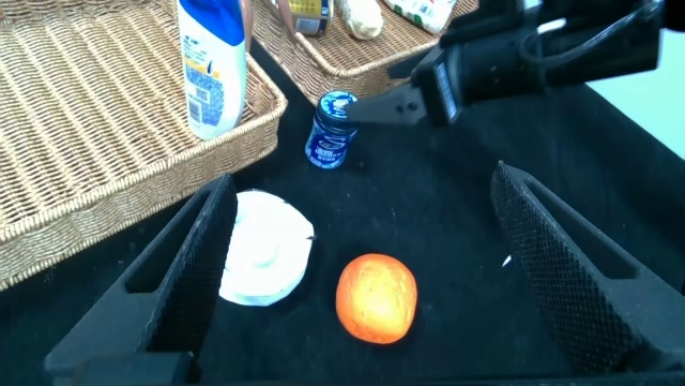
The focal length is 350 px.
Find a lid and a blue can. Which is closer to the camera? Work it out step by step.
Lid: pixel (265, 249), depth ≈ 32.3 cm
Blue can: pixel (333, 131), depth ≈ 35.9 cm
Compare the depths: 32.3 < 35.9
Answer: lid
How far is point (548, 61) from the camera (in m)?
0.224
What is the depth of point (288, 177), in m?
0.394
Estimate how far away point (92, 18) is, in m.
0.417
